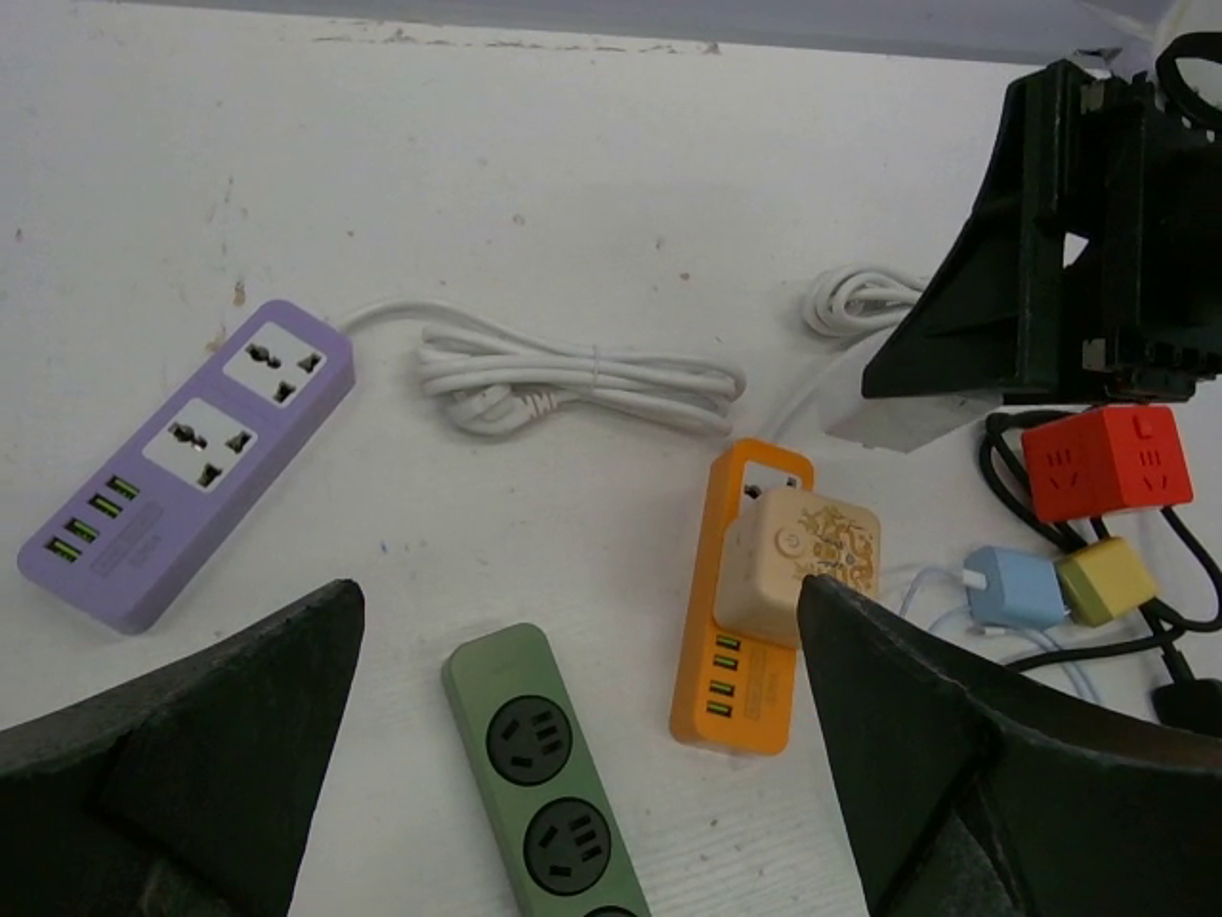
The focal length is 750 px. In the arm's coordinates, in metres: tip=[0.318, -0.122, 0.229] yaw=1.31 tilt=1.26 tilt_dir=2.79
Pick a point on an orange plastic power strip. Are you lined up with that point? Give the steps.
Orange plastic power strip: pixel (732, 705)
Spot straight below the gripper: (482, 693)
Error right in the picture ≈ 0.115 m
Error up in the picture ≈ -0.003 m
Picture right, in the arm's axes = (cos(yaw), sin(yaw)) = (cos(1.31), sin(1.31)) = (0.258, 0.966)
Picture up, in the arm's axes = (-sin(yaw), cos(yaw)) = (-0.966, 0.258)
Move = error right × picture right + error up × picture up = 0.115 × (0.258, 0.966) + (-0.003) × (-0.966, 0.258) = (0.033, 0.110) m
Goal = tip + move = (0.318, -0.122) + (0.033, 0.110) = (0.351, -0.012) m
Length of the move = √(0.033² + 0.110²) = 0.115 m
Lined up (within 0.02 m)? 0.115 ≥ 0.02, so no
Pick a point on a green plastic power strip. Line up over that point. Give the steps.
Green plastic power strip: pixel (541, 788)
Spot straight below the gripper: (482, 693)
Error right in the picture ≈ 0.027 m
Error up in the picture ≈ -0.037 m
Picture right, in the arm's axes = (cos(yaw), sin(yaw)) = (cos(1.31), sin(1.31)) = (0.258, 0.966)
Picture up, in the arm's axes = (-sin(yaw), cos(yaw)) = (-0.966, 0.258)
Move = error right × picture right + error up × picture up = 0.027 × (0.258, 0.966) + (-0.037) × (-0.966, 0.258) = (0.043, 0.017) m
Goal = tip + move = (0.318, -0.122) + (0.043, 0.017) = (0.361, -0.105) m
Length of the move = √(0.043² + 0.017²) = 0.046 m
Lined up before moving (within 0.02 m)? 0.046 ≥ 0.02, so no
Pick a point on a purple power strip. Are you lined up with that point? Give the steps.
Purple power strip: pixel (149, 516)
Spot straight below the gripper: (482, 693)
Error right in the picture ≈ -0.141 m
Error up in the picture ≈ 0.065 m
Picture right, in the arm's axes = (cos(yaw), sin(yaw)) = (cos(1.31), sin(1.31)) = (0.258, 0.966)
Picture up, in the arm's axes = (-sin(yaw), cos(yaw)) = (-0.966, 0.258)
Move = error right × picture right + error up × picture up = -0.141 × (0.258, 0.966) + 0.065 × (-0.966, 0.258) = (-0.099, -0.119) m
Goal = tip + move = (0.318, -0.122) + (-0.099, -0.119) = (0.219, -0.241) m
Length of the move = √((-0.099)² + (-0.119)²) = 0.155 m
Lined up (within 0.02 m)? 0.155 ≥ 0.02, so no
